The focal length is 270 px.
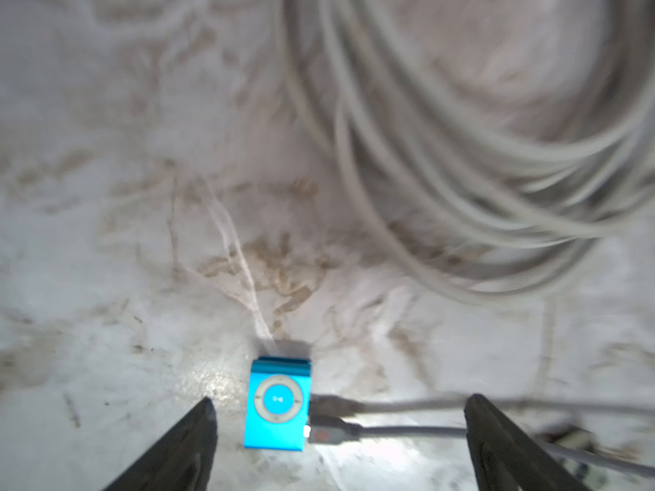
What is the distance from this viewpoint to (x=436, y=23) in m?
0.13

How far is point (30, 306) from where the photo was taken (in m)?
0.13

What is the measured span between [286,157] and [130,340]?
0.11 metres

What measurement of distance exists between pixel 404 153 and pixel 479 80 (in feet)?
0.18

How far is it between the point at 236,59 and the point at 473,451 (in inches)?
6.69

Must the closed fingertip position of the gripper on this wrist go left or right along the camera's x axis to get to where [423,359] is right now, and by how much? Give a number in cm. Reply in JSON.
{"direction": "right", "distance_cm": 4.8}

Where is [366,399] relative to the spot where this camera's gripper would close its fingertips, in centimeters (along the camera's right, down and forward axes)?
(1.7, 2.4, 5.1)

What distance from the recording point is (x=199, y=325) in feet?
0.45

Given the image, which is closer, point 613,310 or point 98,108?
point 98,108

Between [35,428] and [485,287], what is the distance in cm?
23.2

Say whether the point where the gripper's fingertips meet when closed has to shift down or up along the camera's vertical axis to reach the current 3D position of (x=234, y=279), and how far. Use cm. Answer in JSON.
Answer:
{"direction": "up", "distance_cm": 3.8}

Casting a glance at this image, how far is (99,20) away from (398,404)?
220 millimetres

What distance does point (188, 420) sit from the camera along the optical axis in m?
0.08

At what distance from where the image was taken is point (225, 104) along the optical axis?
0.425ft

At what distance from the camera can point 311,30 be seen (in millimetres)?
126

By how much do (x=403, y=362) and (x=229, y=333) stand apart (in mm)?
91

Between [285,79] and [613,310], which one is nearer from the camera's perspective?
[285,79]

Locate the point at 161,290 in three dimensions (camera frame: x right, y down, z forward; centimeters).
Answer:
(-7.9, 2.0, 13.4)

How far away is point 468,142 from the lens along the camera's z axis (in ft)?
0.38

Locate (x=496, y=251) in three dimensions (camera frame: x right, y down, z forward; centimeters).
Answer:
(8.9, 0.3, 14.1)

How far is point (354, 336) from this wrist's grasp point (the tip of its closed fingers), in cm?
5.0

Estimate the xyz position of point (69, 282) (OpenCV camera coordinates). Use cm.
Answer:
(-11.9, 1.6, 13.2)

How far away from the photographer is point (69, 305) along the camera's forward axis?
133 mm

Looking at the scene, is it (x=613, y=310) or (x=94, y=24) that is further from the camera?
(x=613, y=310)

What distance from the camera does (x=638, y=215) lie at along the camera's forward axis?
0.447ft
